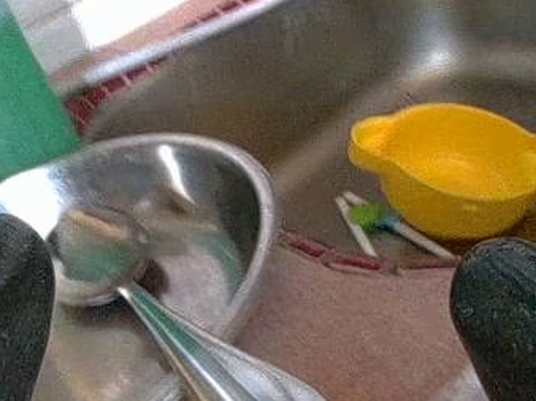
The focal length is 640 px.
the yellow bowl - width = 5.1 inches.
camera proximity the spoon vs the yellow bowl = The spoon.
